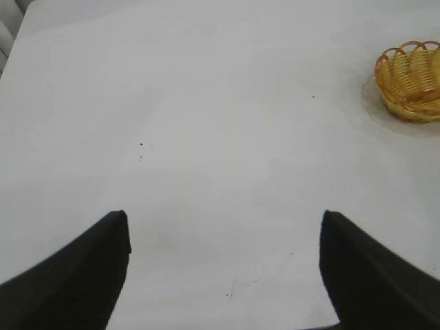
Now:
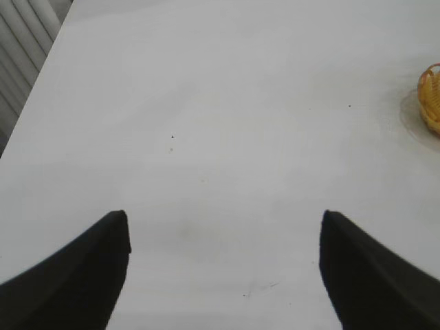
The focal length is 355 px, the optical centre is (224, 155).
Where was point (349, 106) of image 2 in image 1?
[313, 96]
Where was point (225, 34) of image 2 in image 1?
[184, 36]
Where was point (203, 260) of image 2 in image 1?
[184, 264]
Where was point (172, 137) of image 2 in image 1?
[141, 144]
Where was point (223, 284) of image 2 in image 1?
[205, 286]
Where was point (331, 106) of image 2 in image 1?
[296, 99]
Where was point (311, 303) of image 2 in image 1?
[293, 294]
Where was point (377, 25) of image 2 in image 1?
[332, 15]
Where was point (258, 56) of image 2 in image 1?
[219, 54]
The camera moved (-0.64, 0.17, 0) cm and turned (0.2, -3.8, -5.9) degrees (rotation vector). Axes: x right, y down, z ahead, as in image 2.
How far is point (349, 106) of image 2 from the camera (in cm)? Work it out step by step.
Match in image 1: (313, 96)
Lens distortion: small
With the camera's turn undone = (313, 96) rotated by (-0.2, 3.8, 5.9) degrees = (344, 107)
Shift in x = 344 - 349 = -5 px, too small to triangulate
Estimated depth ≈ 46.3 cm
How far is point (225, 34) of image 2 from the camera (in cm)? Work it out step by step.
Match in image 1: (184, 36)
Lens distortion: small
With the camera's turn undone = (184, 36) rotated by (-0.2, 3.8, 5.9) degrees = (220, 36)
Shift in x = 220 - 225 = -5 px, too small to triangulate
Estimated depth ≈ 55.2 cm
